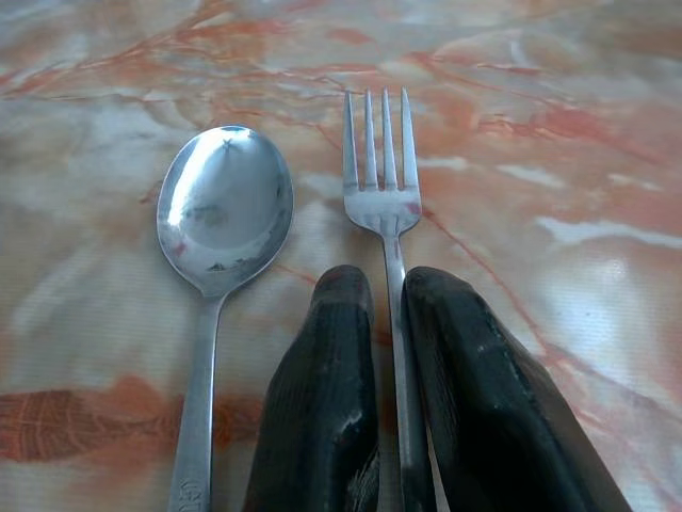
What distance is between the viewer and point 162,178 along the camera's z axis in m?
0.157

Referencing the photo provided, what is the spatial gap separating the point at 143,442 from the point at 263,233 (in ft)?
0.198

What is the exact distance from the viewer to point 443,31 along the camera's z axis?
24.4 centimetres

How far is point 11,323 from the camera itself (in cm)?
11.6

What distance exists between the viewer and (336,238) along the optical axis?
0.134 metres

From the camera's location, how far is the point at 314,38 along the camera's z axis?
239 mm

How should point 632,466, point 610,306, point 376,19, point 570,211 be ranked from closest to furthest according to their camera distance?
point 632,466
point 610,306
point 570,211
point 376,19

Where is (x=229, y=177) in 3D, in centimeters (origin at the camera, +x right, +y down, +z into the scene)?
(-3.3, -2.3, 12.7)

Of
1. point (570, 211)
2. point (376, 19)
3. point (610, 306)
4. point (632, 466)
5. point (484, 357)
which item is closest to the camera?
point (484, 357)

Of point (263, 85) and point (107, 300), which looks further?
point (263, 85)

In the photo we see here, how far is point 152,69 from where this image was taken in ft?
0.706

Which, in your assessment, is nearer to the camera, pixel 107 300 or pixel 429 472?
pixel 429 472

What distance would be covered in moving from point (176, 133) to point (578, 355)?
0.163m

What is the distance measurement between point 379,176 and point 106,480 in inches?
4.51

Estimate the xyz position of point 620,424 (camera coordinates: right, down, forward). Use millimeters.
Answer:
(63, 38, 98)

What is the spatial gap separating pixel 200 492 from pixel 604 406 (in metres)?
0.091

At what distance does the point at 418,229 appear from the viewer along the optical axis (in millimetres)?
137

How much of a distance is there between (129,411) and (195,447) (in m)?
0.021

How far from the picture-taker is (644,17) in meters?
0.258

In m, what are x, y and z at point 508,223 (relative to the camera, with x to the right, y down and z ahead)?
(0.054, -0.010, 0.140)

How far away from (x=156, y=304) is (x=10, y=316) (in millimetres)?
39

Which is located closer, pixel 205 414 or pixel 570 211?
pixel 205 414

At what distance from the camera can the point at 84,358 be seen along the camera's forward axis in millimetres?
109
